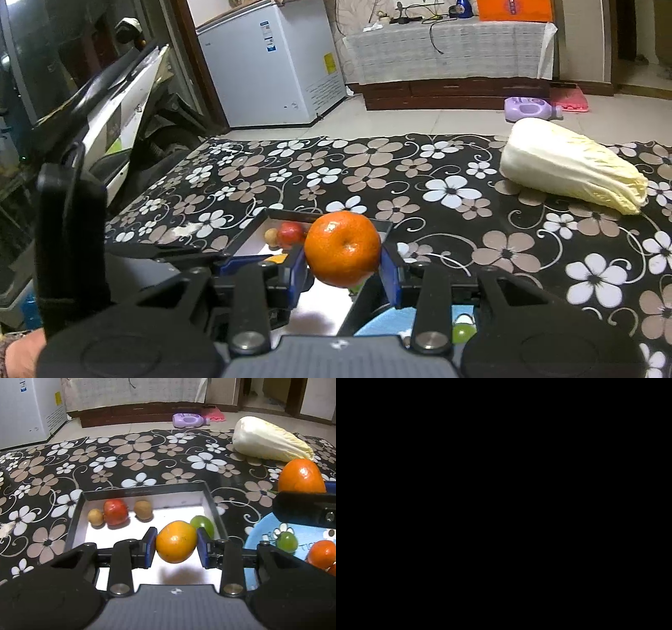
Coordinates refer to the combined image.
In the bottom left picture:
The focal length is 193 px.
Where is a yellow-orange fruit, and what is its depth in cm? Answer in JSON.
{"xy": [176, 541], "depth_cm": 13.0}
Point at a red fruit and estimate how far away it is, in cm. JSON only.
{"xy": [115, 511], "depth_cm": 23.2}
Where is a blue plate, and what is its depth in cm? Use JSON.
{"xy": [305, 531], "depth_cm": 22.7}
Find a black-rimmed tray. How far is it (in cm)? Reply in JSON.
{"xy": [210, 498], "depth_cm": 23.7}
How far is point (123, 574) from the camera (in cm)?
6.9
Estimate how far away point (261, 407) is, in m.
2.286
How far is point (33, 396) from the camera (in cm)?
112.6
